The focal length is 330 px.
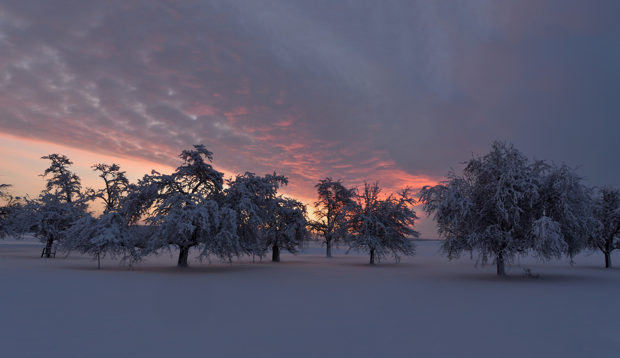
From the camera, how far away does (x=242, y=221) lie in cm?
2926

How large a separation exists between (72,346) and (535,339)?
442 inches

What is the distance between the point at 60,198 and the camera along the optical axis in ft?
131

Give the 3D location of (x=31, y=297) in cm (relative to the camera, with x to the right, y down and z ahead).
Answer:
(-1106, 471, 1312)

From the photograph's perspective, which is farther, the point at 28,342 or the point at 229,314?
the point at 229,314

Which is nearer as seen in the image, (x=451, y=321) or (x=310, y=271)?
(x=451, y=321)

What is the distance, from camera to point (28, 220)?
3683 cm

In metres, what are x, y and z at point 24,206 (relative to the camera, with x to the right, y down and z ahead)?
(-34.25, 3.31, 39.67)

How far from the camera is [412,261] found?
46503 millimetres

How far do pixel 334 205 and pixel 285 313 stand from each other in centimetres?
4468

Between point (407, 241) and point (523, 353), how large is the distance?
94.3ft

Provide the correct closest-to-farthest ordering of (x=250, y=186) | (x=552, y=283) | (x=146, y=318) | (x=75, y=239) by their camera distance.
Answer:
(x=146, y=318) → (x=552, y=283) → (x=75, y=239) → (x=250, y=186)

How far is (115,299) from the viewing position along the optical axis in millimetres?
13045

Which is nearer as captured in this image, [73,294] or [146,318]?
[146,318]

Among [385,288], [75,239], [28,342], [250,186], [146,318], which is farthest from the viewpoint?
[250,186]

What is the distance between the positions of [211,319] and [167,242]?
57.8 feet

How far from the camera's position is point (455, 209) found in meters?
22.2

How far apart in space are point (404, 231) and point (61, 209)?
3905 centimetres

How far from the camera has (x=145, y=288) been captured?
16194 mm

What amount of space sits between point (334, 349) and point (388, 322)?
310 centimetres

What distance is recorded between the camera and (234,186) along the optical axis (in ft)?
98.6

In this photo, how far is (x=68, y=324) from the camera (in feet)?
30.4

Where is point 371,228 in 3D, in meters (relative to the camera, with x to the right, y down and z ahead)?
(6.56, 5.34, 35.22)
